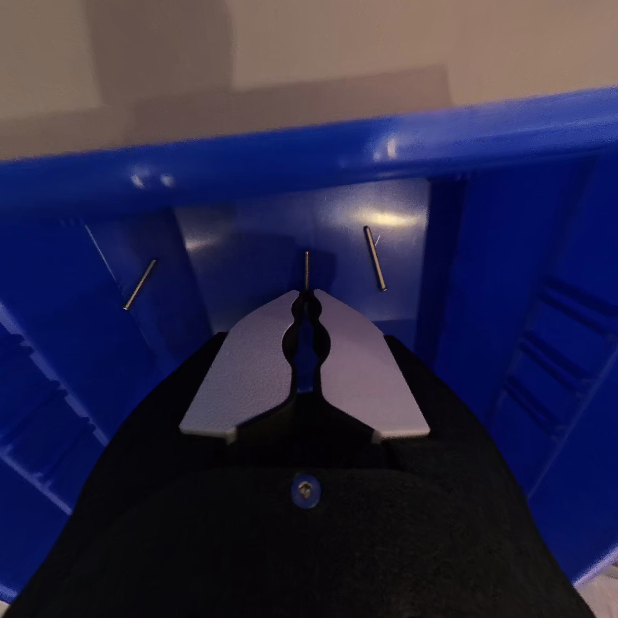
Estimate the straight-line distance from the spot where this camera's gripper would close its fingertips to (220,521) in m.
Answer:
0.11

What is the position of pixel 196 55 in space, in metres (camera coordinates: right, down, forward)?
(-0.043, -0.096, 0.098)

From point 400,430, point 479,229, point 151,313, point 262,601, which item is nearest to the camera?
point 262,601

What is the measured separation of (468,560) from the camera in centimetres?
4.1

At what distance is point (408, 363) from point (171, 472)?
0.231 feet

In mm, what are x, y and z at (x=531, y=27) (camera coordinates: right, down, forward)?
(83, -105, 97)

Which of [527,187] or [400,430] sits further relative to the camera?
[527,187]

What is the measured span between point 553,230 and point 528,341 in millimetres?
43

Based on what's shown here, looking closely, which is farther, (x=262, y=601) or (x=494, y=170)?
(x=494, y=170)

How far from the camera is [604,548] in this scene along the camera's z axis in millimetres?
88

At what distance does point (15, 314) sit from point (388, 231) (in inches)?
6.24

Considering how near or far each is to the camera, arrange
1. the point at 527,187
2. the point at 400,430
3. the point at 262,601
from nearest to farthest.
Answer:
the point at 262,601 → the point at 400,430 → the point at 527,187

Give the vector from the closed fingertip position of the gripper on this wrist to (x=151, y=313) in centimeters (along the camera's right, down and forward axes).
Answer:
(-9.1, 1.1, 0.6)

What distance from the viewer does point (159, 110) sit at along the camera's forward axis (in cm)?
10.6

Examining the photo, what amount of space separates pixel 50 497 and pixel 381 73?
21.4cm

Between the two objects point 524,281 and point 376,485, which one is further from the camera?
point 524,281

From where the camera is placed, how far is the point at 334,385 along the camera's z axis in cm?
7.6

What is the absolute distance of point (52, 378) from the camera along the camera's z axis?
4.20 inches

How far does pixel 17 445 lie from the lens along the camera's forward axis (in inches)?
3.69

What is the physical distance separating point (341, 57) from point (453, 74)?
0.04 meters

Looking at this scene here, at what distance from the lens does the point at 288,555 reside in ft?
0.14

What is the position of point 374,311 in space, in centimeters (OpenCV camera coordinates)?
(3.9, 0.2, 15.5)

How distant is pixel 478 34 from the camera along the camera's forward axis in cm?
9.7

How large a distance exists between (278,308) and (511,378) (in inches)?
4.18

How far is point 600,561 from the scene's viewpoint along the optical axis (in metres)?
0.09

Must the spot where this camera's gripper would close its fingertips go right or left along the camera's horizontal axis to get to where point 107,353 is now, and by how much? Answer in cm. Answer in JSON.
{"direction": "left", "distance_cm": 10.1}

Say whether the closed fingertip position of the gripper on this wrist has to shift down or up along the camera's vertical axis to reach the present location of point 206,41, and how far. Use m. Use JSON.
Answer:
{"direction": "up", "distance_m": 0.092}
